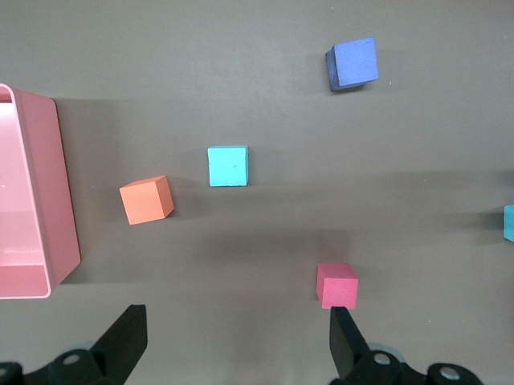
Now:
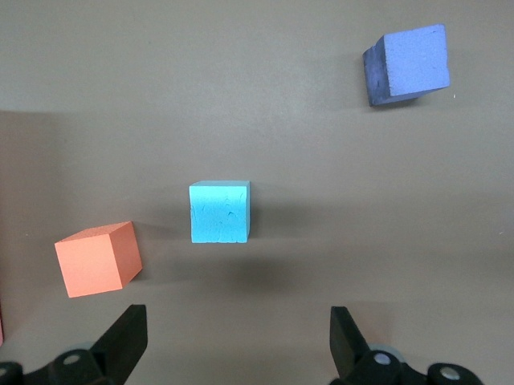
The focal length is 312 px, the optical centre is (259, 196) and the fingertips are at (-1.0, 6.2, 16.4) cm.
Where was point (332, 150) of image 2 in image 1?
[305, 123]
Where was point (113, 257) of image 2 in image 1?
[158, 197]
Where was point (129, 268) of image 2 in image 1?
[167, 206]
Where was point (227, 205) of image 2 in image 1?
[233, 161]
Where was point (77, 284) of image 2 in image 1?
[135, 215]
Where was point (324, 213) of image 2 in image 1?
[300, 168]
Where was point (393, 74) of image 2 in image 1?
[340, 71]
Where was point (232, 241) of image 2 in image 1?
[236, 184]
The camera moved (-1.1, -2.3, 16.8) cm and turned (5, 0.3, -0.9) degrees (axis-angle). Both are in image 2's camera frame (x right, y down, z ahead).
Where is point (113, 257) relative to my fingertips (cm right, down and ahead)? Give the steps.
In image 1: (158, 197)
Lens distortion: small
Corrected for the turn = (158, 197) rotated by (-5, -0.3, 0.9) degrees = (156, 223)
Parallax in x = 156 - 113 = 43 px
Pixels from centre = 156 - 259 = -103 px
Depth = (focal length × move right - pixels from centre × move ahead) / parallax = (312 × (-1.1) - (-103) × 16.8) / 43 = (-343.2 - (-1730.4)) / 43 = 1387.2 / 43 = 32.3 cm
Right of the camera ≈ -15.2 cm
Down from the camera ≈ 6.5 cm
Offset = (right, down, depth) - fingertips = (-15.2, 6.5, 32.3) - (-1.0, 6.2, 16.4) = (-14.2, 0.3, 15.9) cm
Between the fingers? no
